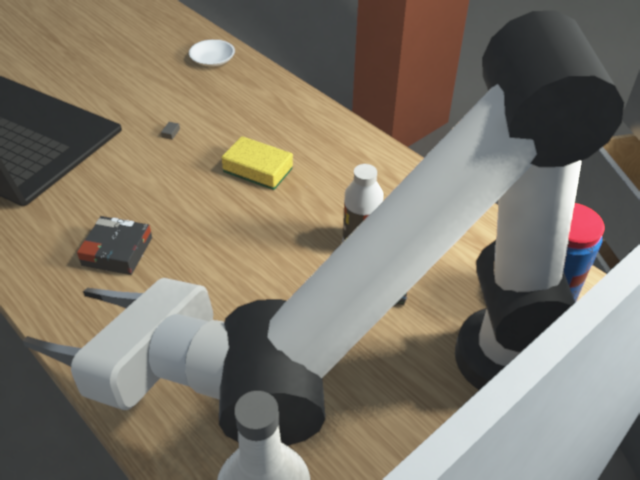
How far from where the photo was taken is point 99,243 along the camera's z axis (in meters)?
0.986

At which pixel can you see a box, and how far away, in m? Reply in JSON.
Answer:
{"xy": [115, 245], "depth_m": 0.984}

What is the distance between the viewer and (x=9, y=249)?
3.330 feet

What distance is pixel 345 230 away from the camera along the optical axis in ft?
3.282

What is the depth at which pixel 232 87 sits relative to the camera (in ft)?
4.264

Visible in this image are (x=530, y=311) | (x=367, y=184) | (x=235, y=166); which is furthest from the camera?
(x=235, y=166)

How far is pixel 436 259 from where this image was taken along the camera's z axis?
24.30 inches

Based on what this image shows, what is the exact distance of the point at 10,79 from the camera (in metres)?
1.287

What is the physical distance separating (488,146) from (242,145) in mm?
612

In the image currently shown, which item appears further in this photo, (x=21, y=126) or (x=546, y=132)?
(x=21, y=126)

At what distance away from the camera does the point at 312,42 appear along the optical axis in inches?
114.03

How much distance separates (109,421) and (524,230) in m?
0.508

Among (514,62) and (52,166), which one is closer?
(514,62)

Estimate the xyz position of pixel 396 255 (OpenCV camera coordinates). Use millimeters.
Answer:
(63, 13, 596)

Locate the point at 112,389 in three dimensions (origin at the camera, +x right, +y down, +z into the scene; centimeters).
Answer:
(-18.7, 13.5, 64.9)

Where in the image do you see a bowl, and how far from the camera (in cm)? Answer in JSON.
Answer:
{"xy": [212, 52], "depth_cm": 137.3}

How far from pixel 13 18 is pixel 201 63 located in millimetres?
443

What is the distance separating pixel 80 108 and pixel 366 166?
56.2 cm

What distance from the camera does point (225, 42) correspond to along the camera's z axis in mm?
1372
